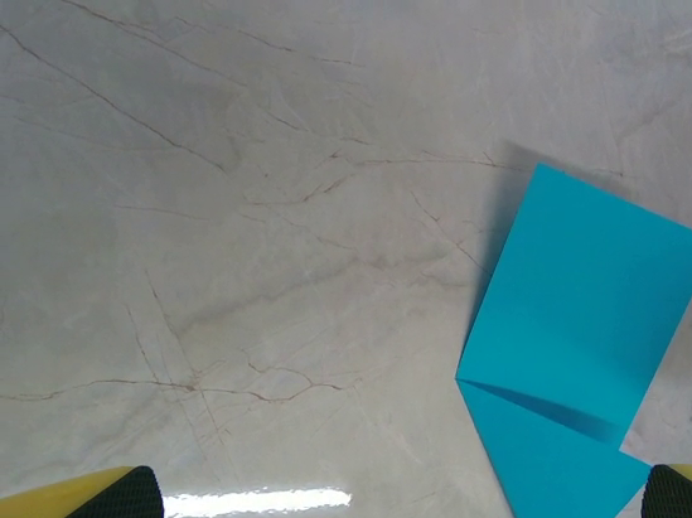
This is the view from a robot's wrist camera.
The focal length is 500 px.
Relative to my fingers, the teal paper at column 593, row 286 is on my right.
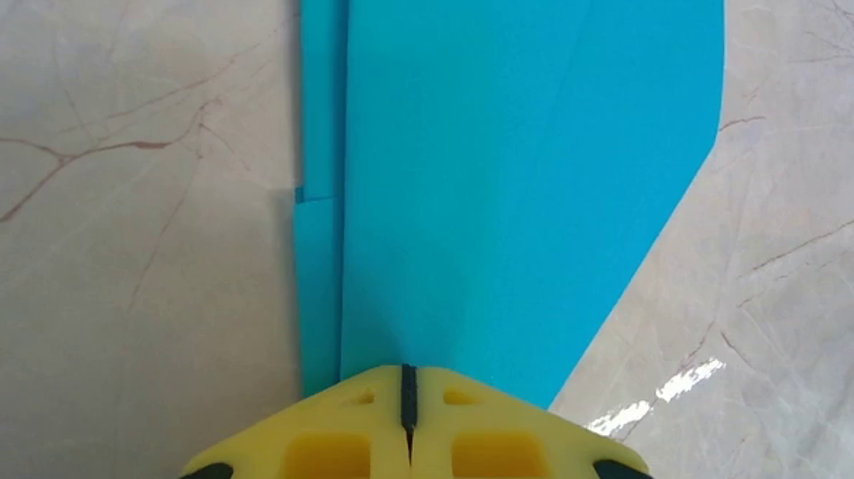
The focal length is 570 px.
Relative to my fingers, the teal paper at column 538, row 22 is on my right.
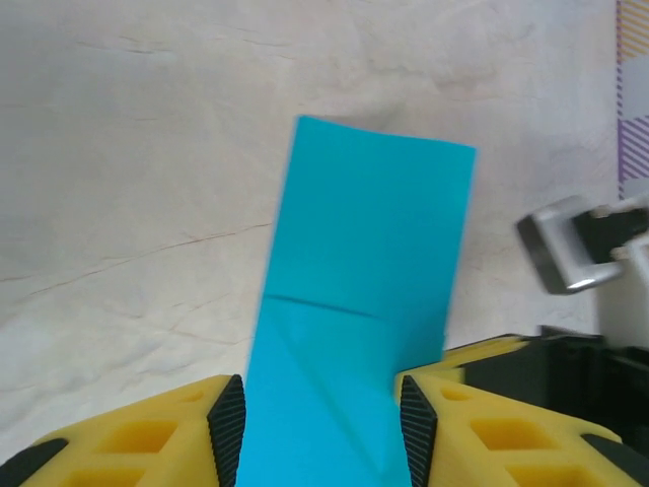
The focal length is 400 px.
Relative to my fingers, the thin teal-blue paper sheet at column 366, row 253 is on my right.
